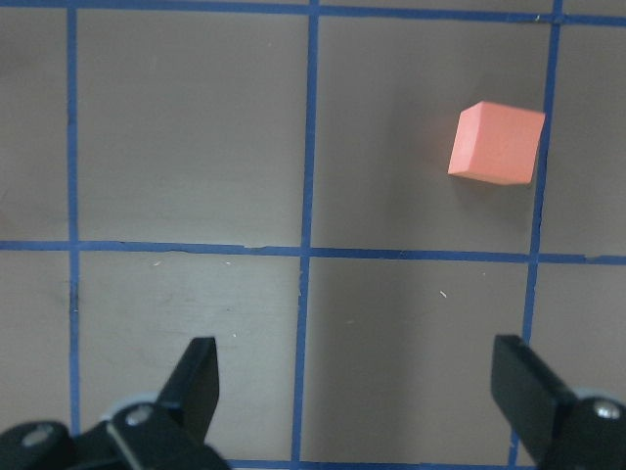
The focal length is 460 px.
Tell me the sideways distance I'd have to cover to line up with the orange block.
Estimate: 13.9 centimetres to the right.
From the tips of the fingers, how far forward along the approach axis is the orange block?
27.1 centimetres in the pointing direction.
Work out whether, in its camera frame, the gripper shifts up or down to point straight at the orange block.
Should be up.
